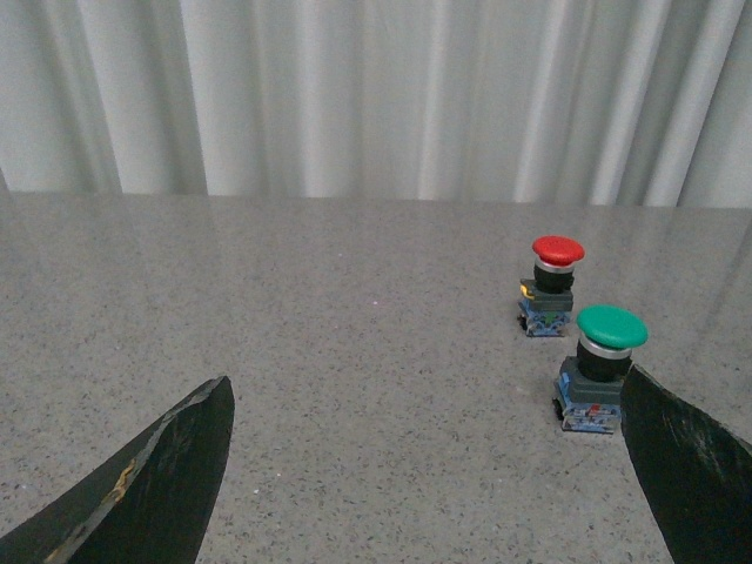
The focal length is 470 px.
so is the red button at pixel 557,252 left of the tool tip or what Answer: No
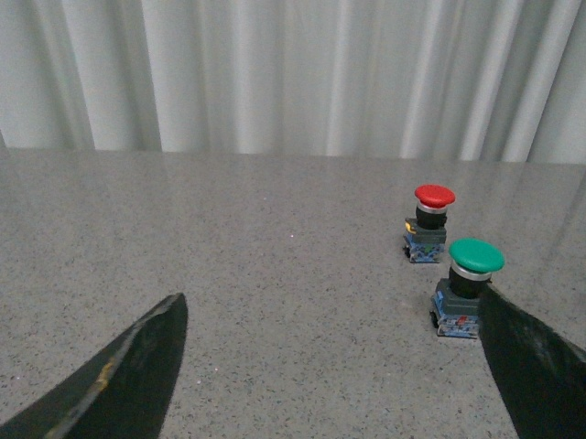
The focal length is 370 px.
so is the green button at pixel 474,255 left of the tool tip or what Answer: No
